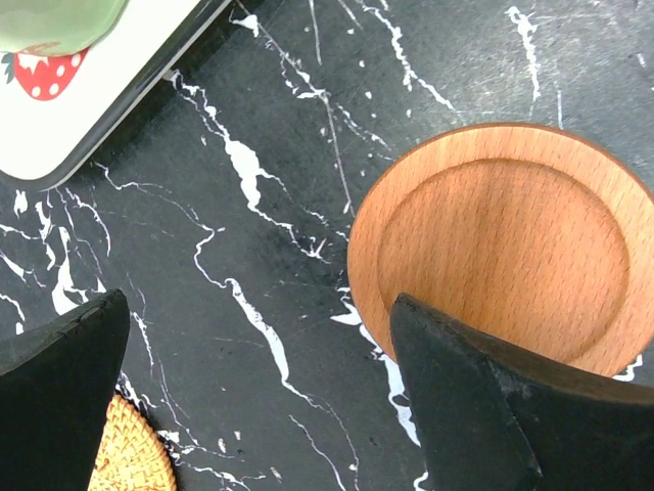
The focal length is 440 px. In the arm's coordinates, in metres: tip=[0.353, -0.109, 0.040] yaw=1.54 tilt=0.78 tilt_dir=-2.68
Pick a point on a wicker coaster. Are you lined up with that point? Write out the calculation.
Wicker coaster: pixel (134, 464)
Spot straight below the gripper: (290, 281)
Offset right in the image ≈ -0.083 m
Offset up in the image ≈ -0.107 m
Image right, in the arm's axes = (cos(yaw), sin(yaw)) = (cos(1.54), sin(1.54)) = (0.031, 1.000)
Image up, in the arm's axes = (-sin(yaw), cos(yaw)) = (-1.000, 0.031)
Move = offset right * image right + offset up * image up = -0.083 * (0.031, 1.000) + (-0.107) * (-1.000, 0.031) = (0.104, -0.086) m
New position = tip + move = (0.353, -0.109) + (0.104, -0.086) = (0.457, -0.195) m
Length of the move = sqrt(0.104^2 + (-0.086)^2) = 0.135 m
Lined up (within 0.02 m)? 0.135 >= 0.02, so no
